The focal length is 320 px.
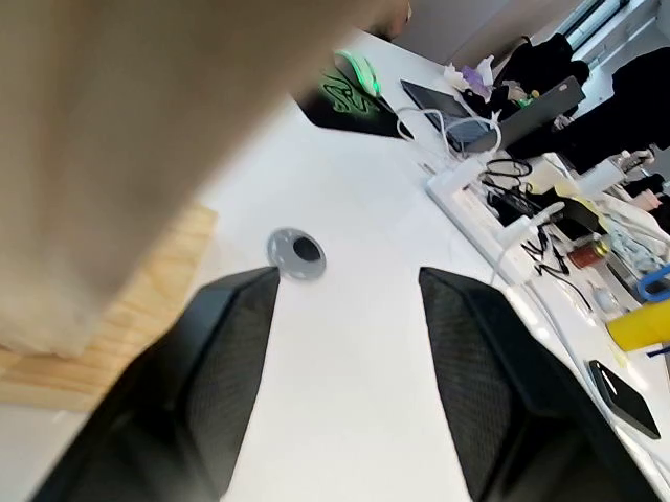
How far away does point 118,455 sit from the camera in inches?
1.92

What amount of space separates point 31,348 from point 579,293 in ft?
2.665

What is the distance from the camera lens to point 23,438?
130 mm

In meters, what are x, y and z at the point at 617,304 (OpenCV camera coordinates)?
(0.607, 0.088, 0.700)

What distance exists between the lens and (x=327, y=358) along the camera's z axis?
239 mm

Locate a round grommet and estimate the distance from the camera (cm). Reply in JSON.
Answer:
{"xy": [295, 250], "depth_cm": 27.8}

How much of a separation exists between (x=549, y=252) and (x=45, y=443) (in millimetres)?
811

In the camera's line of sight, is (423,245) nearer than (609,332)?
Yes

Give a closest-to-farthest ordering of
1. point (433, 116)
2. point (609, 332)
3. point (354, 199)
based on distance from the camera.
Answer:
point (354, 199), point (609, 332), point (433, 116)

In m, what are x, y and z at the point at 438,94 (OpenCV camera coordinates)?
(0.274, -0.484, 0.905)

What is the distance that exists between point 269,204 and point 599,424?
0.281 m

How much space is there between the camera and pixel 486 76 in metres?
1.161

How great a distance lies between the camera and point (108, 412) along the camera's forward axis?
51 mm

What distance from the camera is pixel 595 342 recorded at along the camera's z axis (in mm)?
562

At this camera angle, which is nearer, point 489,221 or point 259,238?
point 259,238

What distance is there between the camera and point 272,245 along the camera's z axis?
0.267m

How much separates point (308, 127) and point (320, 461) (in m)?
0.382

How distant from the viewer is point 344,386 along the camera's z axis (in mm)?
234
